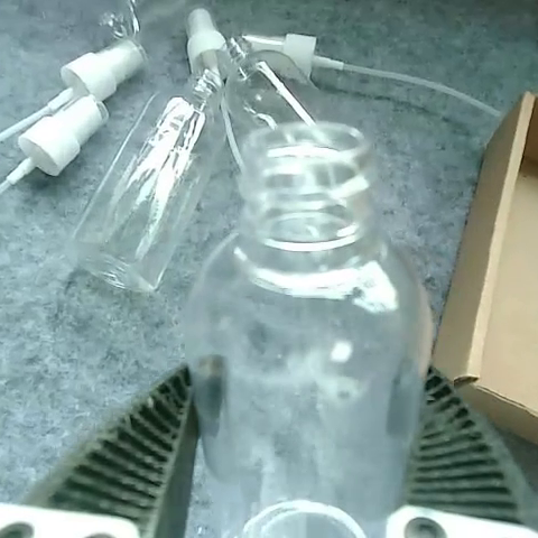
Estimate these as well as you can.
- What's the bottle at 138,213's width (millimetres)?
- 47 millimetres.
